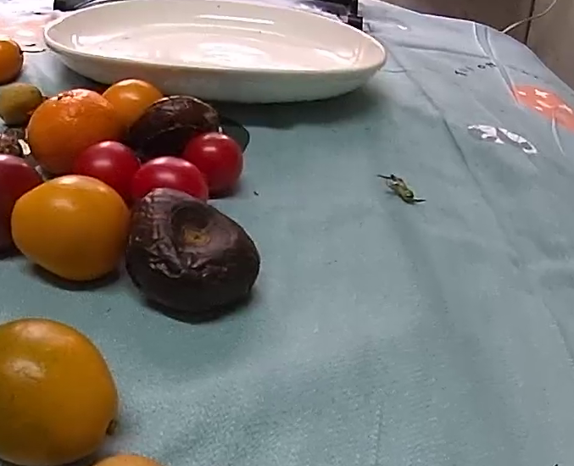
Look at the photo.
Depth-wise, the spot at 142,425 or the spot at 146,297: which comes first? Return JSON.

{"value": "spot at 142,425"}

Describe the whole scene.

A blue-green cloth with some printed patterns covers a table. On the left is a cluster of orange, yellow-orange, red and dark wrinkled fruits, with an empty white oval plate behind them. A small green scrap lies by itself to the right.

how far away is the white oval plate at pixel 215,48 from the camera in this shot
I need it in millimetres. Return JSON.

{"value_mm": 422}

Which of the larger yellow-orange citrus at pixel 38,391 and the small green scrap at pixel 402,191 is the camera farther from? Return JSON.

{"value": "small green scrap"}

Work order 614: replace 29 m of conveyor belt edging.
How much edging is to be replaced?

29 m

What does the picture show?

Assorted fruit, some of it dark and wrinkled, lies near an empty white plate on a blue-green tablecloth.

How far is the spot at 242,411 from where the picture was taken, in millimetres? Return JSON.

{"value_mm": 138}

